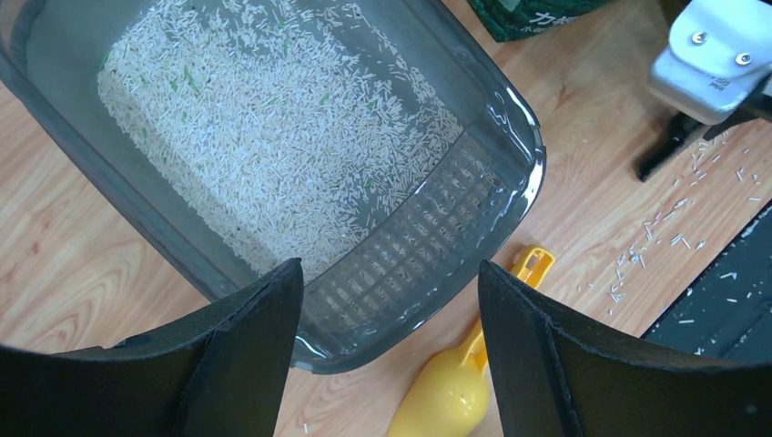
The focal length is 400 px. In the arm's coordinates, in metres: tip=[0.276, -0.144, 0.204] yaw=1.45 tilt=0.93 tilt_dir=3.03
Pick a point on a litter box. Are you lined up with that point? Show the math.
Litter box: at (387, 284)
Where the gripper would land if it went straight down: (390, 253)
Offset right in the picture ≈ -0.002 m
Offset up in the picture ≈ -0.021 m
Picture right, in the arm's axes = (cos(yaw), sin(yaw)) = (cos(1.45), sin(1.45)) = (0.121, 0.993)
Picture up, in the arm's axes = (-sin(yaw), cos(yaw)) = (-0.993, 0.121)
Move = offset right × picture right + offset up × picture up = -0.002 × (0.121, 0.993) + (-0.021) × (-0.993, 0.121) = (0.021, -0.005) m
Goal = tip + move = (0.276, -0.144) + (0.021, -0.005) = (0.297, -0.149) m
Distance to move = √(0.021² + (-0.005)²) = 0.022 m
Lined up (within 0.02 m)? 0.022 ≥ 0.02, so no
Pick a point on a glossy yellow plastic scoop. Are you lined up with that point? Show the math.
Glossy yellow plastic scoop: at (443, 407)
Where the gripper would land if it went straight down: (390, 253)
Offset right in the picture ≈ 0.044 m
Offset up in the picture ≈ -0.124 m
Picture right, in the arm's axes = (cos(yaw), sin(yaw)) = (cos(1.45), sin(1.45)) = (0.121, 0.993)
Picture up, in the arm's axes = (-sin(yaw), cos(yaw)) = (-0.993, 0.121)
Move = offset right × picture right + offset up × picture up = 0.044 × (0.121, 0.993) + (-0.124) × (-0.993, 0.121) = (0.128, 0.029) m
Goal = tip + move = (0.276, -0.144) + (0.128, 0.029) = (0.404, -0.115) m
Distance to move = √(0.128² + 0.029²) = 0.131 m
Lined up (within 0.02 m)? 0.131 ≥ 0.02, so no
